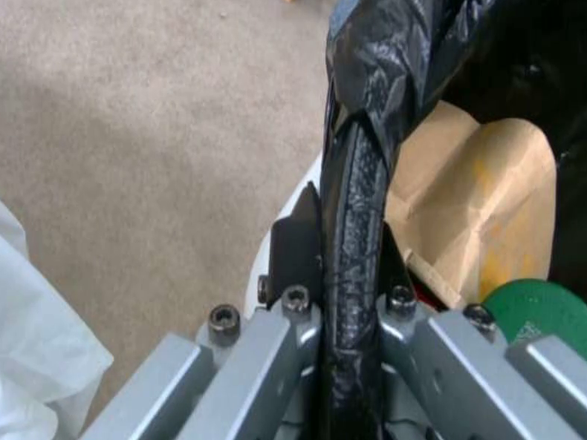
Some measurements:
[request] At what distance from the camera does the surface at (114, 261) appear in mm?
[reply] The depth is 645 millimeters.
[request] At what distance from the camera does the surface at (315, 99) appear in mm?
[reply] The depth is 1167 millimeters.
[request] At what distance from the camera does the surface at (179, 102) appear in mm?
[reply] The depth is 912 millimeters.
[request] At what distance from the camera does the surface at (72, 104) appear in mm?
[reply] The depth is 778 millimeters.
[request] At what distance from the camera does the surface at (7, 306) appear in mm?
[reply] The depth is 221 millimeters.
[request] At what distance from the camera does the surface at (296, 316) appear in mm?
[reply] The depth is 93 millimeters.
